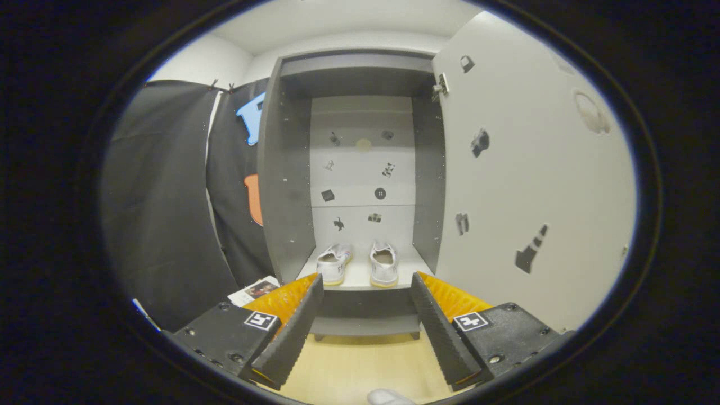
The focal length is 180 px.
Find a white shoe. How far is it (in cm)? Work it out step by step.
Pixel: (336, 256)
Edges: (316, 264), (346, 264)
Apparent size = 346 - 316 = 30 px
Real size ≈ 6.6 cm
Depth = focal length × real size / apparent size = 180 × 6.6 / 30 = 39.6 cm
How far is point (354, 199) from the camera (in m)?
0.593
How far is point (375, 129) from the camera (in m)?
0.565
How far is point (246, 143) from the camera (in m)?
0.746
